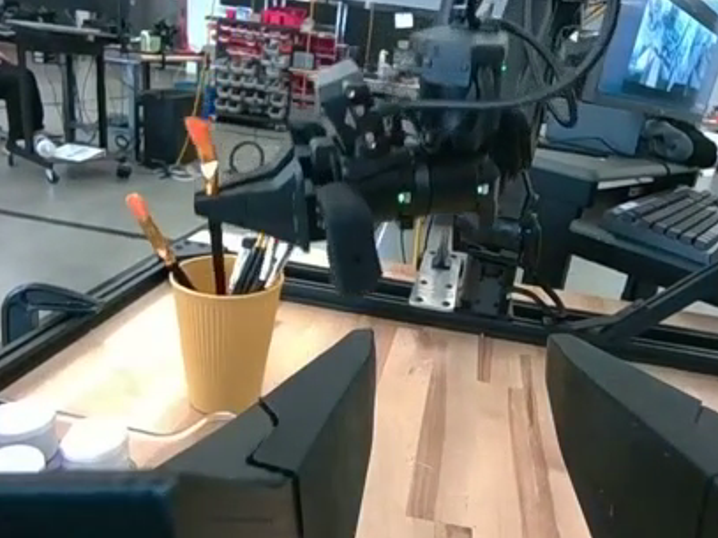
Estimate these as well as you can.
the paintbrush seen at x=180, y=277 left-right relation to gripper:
left
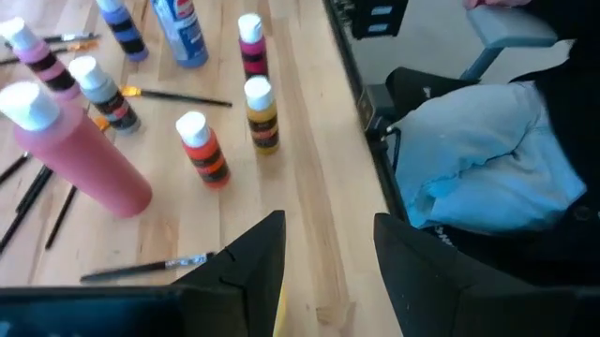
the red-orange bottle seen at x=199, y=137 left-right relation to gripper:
left
